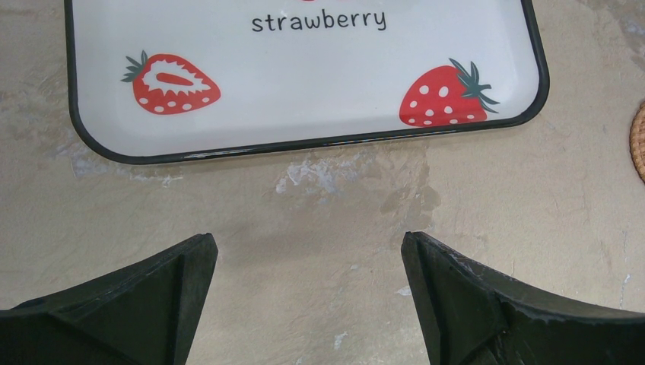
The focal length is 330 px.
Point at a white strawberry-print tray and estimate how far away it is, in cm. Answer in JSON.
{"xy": [209, 79], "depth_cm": 23.9}
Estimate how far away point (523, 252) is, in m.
0.26
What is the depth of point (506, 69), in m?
0.27
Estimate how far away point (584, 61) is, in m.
0.29
